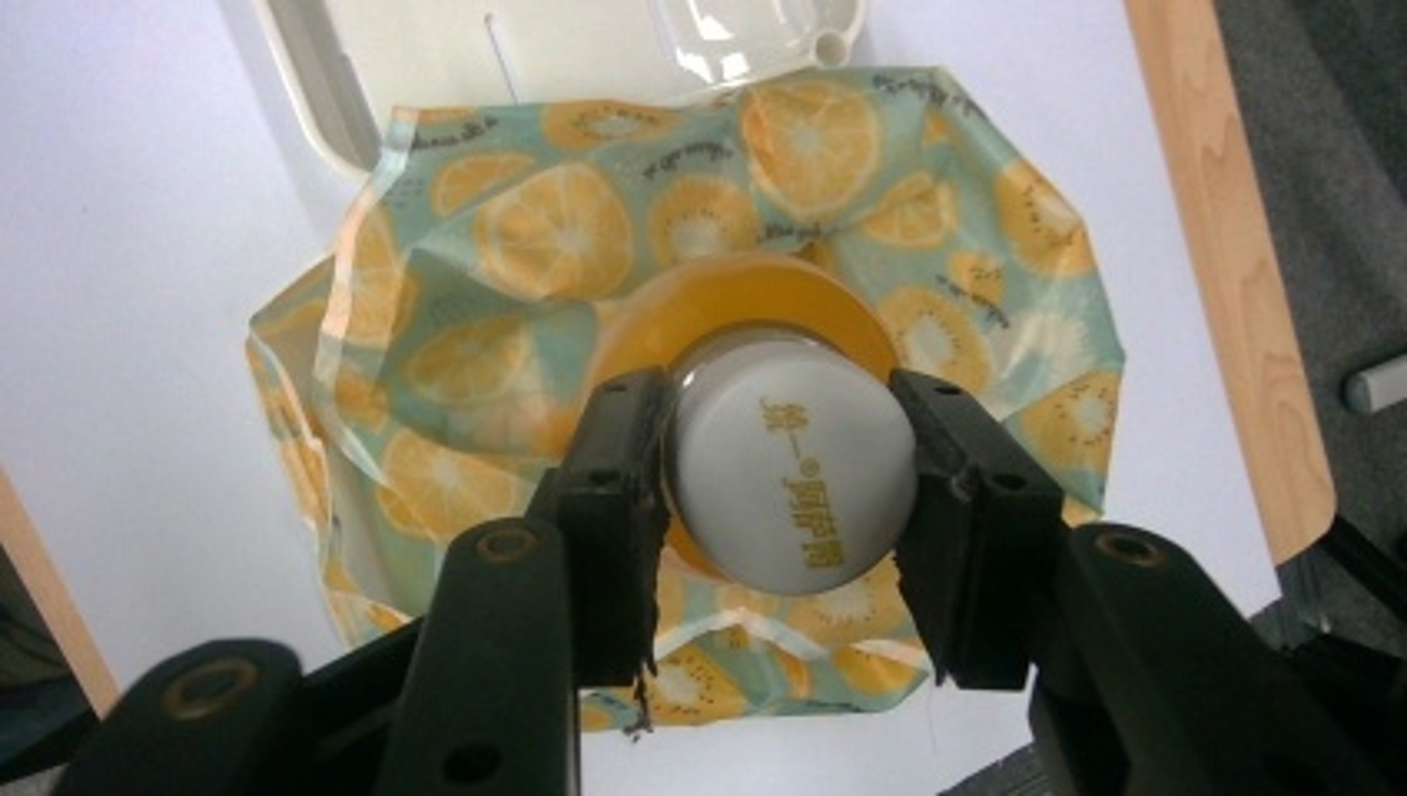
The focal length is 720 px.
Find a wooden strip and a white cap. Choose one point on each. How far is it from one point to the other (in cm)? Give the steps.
Wooden strip: pixel (1252, 356), depth ≈ 39.0 cm
White cap: pixel (794, 479), depth ≈ 8.8 cm
Offset in the image plane ≈ 29.1 cm
Depth offset = 39.0 - 8.8 = 30.2 cm
Straight-line distance = √(offset in the image plane² + depth offset²) = √(29.1² + 30.2²) = 41.9 cm
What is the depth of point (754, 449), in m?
0.088
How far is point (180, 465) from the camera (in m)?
0.263
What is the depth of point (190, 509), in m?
0.264
